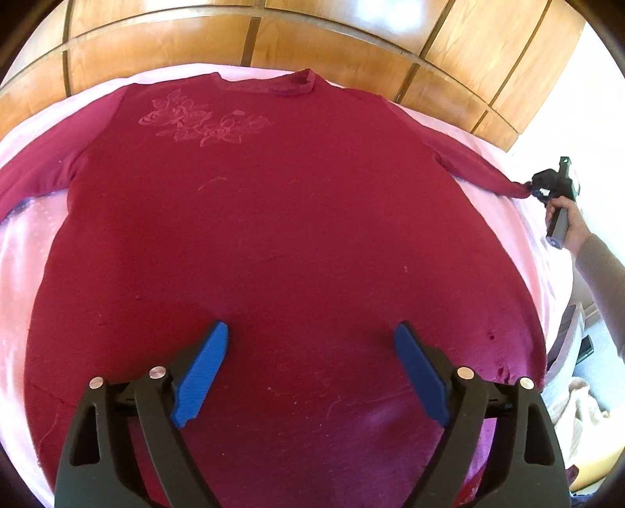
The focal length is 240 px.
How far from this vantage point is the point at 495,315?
6.23 inches

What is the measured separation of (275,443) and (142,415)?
6.5cm

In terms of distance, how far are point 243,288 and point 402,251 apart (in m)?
0.109

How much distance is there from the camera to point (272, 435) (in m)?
0.086

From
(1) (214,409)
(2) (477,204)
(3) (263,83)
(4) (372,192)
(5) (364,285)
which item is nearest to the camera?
(1) (214,409)

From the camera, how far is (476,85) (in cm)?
44.5

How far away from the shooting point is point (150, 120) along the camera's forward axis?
0.524 ft

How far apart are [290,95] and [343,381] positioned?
0.938 feet

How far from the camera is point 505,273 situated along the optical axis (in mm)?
192

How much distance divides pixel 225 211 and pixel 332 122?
0.163 meters

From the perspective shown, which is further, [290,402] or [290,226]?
[290,226]

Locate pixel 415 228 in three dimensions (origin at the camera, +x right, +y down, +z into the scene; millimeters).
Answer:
(81, -25, 177)

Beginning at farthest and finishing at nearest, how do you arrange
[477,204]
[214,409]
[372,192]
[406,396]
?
[477,204], [372,192], [406,396], [214,409]

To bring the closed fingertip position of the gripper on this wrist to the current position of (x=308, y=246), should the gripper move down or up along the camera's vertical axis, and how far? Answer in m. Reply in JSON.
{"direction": "up", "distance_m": 0.042}

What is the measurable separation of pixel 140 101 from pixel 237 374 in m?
0.277

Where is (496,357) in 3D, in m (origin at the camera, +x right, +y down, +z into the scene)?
(0.144, 0.078, 0.137)

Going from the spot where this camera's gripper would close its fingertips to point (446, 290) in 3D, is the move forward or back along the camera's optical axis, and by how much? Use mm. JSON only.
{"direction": "forward", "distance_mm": 24}

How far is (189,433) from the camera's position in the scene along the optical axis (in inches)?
2.97

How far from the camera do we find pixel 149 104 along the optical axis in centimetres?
16.7

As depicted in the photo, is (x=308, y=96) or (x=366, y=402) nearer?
(x=366, y=402)

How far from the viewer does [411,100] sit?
50.3 centimetres

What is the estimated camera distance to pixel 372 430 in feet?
0.318

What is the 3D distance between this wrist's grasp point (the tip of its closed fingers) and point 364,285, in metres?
0.037

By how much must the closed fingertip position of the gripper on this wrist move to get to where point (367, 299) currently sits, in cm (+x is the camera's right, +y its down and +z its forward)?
(3.1, -1.2, 0.3)

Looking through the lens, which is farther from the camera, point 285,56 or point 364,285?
point 285,56

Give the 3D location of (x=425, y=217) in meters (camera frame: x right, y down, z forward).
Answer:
(0.097, -0.036, 0.188)

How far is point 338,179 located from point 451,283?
11.9cm
